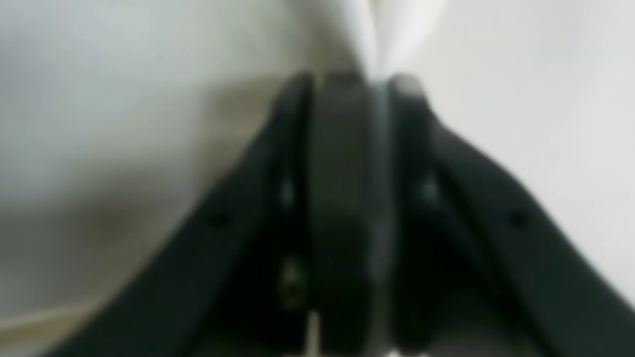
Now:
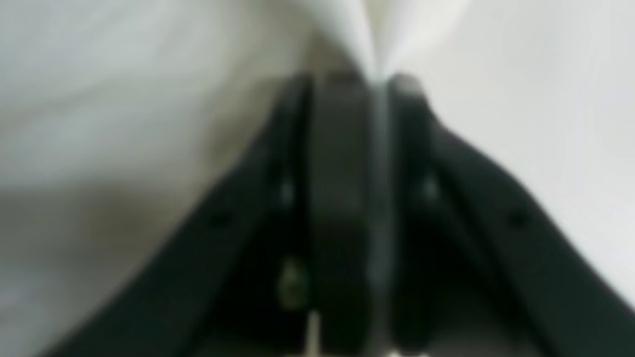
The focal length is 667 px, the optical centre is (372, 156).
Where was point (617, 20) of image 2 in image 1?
out of view
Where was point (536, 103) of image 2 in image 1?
out of view
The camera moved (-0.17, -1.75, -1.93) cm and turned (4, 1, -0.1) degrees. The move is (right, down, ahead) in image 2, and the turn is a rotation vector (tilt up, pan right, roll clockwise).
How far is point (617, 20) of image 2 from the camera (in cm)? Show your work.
In image 1: out of view, so can't triangulate
Depth by eye ~ 18.8 cm
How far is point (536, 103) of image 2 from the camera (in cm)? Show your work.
In image 1: out of view, so can't triangulate
Depth by eye ~ 18.8 cm
